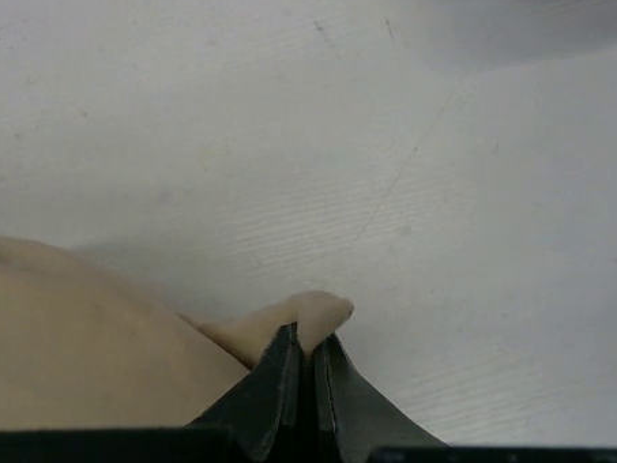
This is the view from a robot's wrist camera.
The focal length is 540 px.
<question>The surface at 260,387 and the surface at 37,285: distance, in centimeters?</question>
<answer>about 21.4 centimeters</answer>
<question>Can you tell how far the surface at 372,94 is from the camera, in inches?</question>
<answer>about 13.1 inches</answer>
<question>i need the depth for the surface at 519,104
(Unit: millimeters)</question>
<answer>about 329 millimeters</answer>
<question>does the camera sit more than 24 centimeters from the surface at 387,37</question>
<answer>yes</answer>
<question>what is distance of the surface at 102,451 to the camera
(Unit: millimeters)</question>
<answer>about 33 millimeters</answer>
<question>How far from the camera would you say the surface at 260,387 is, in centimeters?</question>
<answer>about 9.7 centimeters</answer>
